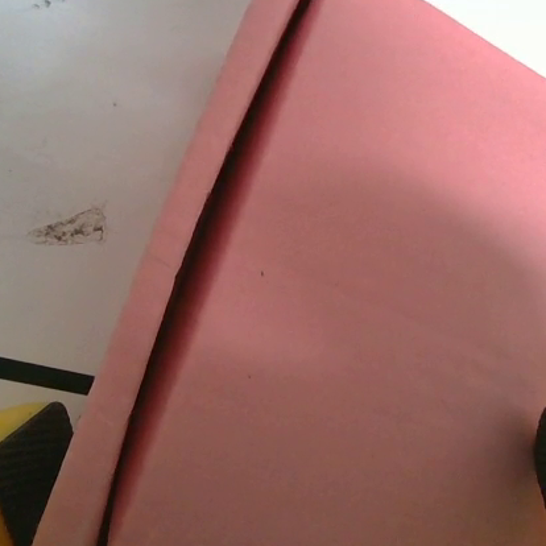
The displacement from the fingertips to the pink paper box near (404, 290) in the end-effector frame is 17 mm to the right, 25 mm up and 7 mm forward.
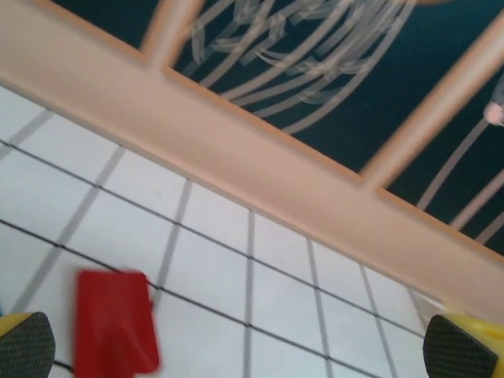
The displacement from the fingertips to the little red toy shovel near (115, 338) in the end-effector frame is 94 mm to the left, 164 mm down and 148 mm forward.
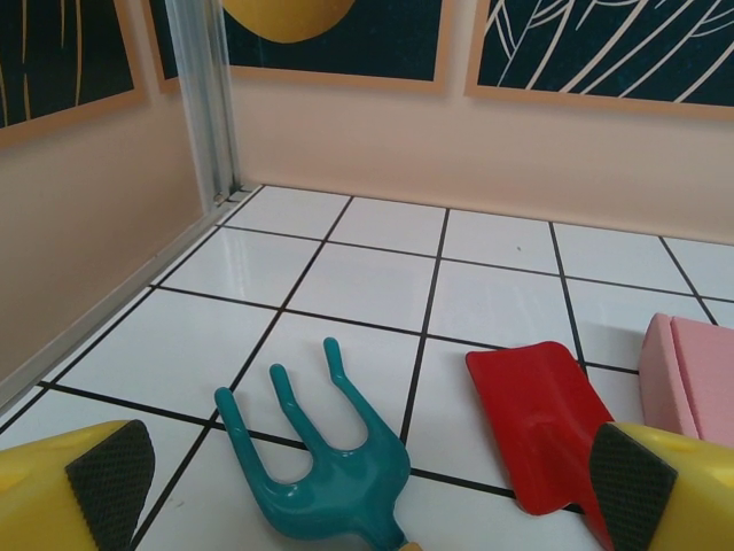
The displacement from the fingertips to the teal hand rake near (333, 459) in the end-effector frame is 17 mm to the left, 98 mm down and 83 mm forward.
